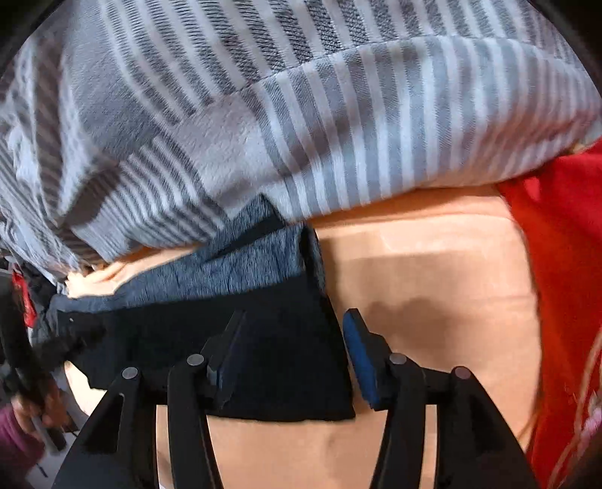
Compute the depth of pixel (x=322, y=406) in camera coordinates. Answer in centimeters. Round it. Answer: 13 centimeters from the camera.
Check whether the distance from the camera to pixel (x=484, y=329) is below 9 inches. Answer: Yes
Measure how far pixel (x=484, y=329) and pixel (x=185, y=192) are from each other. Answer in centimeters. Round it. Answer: 24 centimeters or so.
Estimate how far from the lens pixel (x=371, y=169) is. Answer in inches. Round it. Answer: The camera is 5 inches from pixel (x=371, y=169).
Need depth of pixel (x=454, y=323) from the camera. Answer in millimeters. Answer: Close to 130 millimeters.
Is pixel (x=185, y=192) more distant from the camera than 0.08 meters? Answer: Yes
